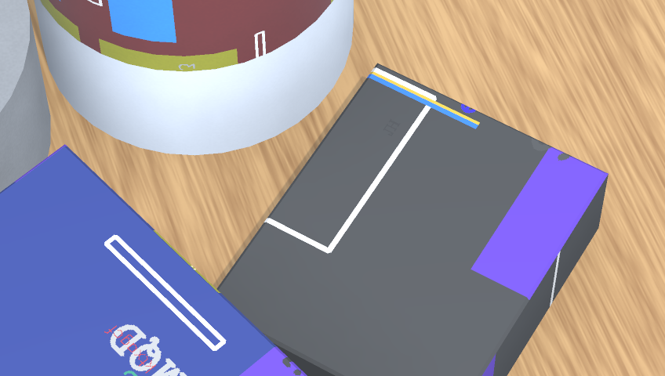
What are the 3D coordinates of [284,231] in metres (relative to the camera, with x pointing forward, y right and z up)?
(0.569, -0.012, -0.011)

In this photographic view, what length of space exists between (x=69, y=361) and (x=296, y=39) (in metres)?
0.118

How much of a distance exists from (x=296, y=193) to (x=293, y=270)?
0.023 meters

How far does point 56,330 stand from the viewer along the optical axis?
0.521 m

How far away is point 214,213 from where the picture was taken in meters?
0.606

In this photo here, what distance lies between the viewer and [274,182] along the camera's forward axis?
2.005ft

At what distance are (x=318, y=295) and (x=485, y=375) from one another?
0.046 meters

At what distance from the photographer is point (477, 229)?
56.9 centimetres

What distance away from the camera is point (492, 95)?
2.053 feet

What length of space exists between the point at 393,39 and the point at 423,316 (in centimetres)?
10.9

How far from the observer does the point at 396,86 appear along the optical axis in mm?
593

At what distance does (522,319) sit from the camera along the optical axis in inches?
22.18

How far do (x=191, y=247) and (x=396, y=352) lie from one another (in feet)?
0.252

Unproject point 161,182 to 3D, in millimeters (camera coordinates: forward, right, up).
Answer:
(611, -46, 2)

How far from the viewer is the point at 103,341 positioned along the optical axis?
0.519 metres

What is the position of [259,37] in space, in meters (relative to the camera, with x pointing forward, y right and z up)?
(0.577, -0.019, 0.039)

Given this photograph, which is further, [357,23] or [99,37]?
[357,23]

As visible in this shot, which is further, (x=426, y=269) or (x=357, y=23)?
(x=357, y=23)

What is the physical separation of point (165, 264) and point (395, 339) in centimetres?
6.2

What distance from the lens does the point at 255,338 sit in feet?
1.704

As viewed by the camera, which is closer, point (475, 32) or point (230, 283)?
point (230, 283)
